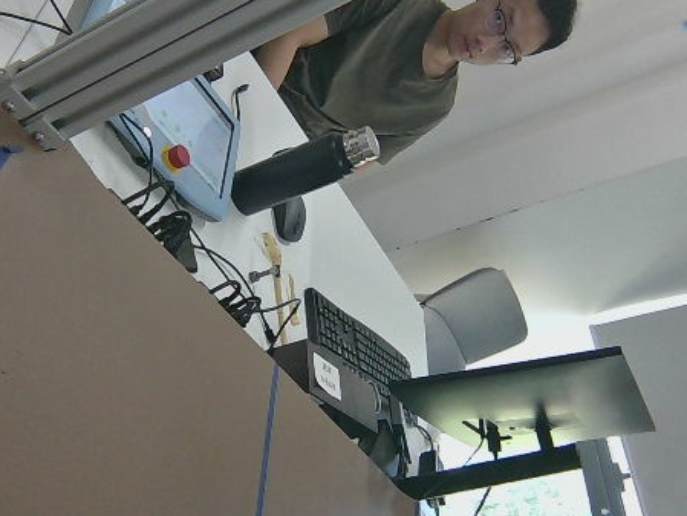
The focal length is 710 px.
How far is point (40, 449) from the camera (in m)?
0.488
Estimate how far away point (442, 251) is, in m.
2.458
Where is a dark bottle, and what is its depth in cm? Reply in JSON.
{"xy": [319, 163], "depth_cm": 101.3}
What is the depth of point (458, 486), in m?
1.184
